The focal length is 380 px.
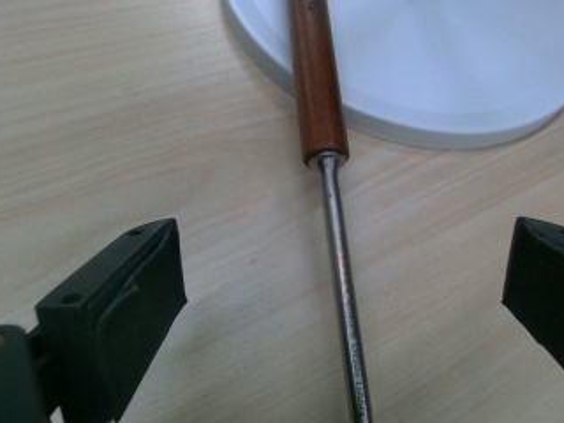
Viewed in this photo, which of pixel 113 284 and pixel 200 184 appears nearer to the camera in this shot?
pixel 113 284

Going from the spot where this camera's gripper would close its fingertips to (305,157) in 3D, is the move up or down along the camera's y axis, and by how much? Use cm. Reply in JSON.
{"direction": "up", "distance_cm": 2.7}

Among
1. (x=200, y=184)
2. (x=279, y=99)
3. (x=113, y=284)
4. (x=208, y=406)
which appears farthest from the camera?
(x=279, y=99)

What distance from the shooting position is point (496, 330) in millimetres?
141

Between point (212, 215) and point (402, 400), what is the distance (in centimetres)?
9.6

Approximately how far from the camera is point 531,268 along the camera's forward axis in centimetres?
8.0

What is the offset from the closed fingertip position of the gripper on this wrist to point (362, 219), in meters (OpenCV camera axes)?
(0.016, -0.004, 0.043)

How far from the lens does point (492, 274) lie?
5.90 inches

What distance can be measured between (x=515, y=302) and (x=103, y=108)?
168mm

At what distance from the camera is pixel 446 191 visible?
0.164 metres

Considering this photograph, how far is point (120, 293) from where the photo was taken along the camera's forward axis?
0.069 m

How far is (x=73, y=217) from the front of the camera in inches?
5.79

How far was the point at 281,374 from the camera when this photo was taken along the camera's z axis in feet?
0.427

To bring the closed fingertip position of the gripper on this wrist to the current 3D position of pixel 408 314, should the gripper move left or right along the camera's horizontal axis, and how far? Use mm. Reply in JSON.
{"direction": "right", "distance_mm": 30}

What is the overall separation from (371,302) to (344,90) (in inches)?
3.61

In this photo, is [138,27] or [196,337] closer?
[196,337]

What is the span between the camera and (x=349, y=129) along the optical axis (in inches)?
6.82

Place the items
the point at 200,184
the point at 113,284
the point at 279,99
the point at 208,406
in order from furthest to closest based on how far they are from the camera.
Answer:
the point at 279,99 > the point at 200,184 > the point at 208,406 > the point at 113,284

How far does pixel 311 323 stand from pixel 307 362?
0.043ft

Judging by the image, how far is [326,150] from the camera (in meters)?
0.135

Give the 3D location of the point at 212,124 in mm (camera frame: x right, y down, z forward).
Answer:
(-30, -38, 169)

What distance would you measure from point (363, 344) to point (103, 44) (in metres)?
0.174

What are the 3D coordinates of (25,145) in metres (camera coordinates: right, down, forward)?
(-0.101, -0.026, 0.157)

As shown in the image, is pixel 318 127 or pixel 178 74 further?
pixel 178 74

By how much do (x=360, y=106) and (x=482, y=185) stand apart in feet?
0.215

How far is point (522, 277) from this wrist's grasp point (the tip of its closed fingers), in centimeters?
4.8

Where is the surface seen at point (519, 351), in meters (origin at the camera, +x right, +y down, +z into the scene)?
(0.090, 0.053, 0.138)
